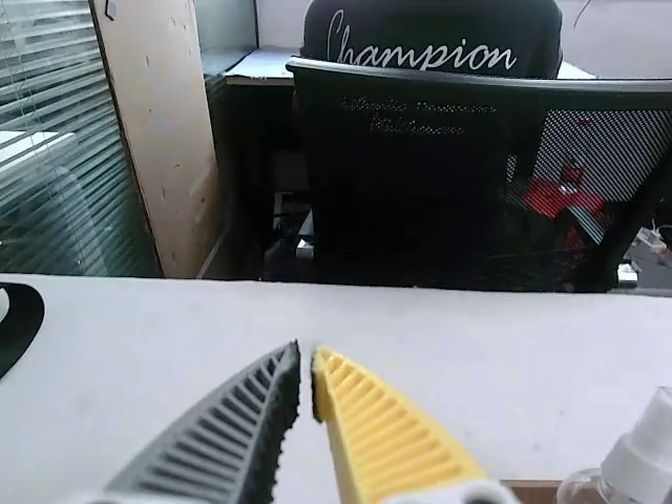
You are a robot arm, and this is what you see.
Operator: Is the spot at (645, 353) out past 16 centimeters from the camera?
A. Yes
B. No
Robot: A
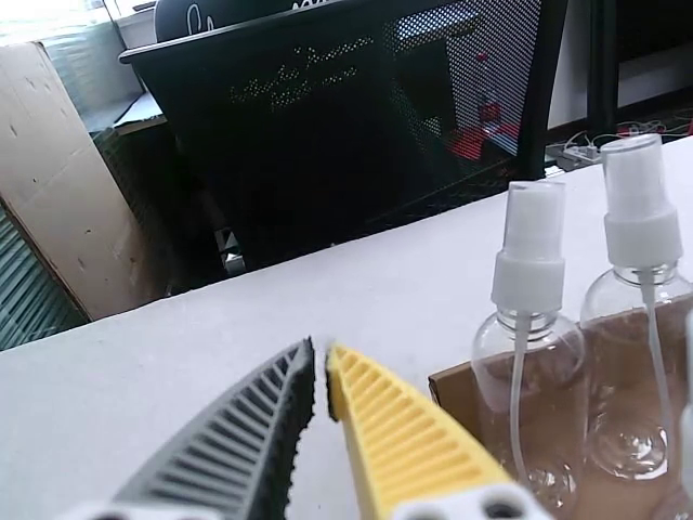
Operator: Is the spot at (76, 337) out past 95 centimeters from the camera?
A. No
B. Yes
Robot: A
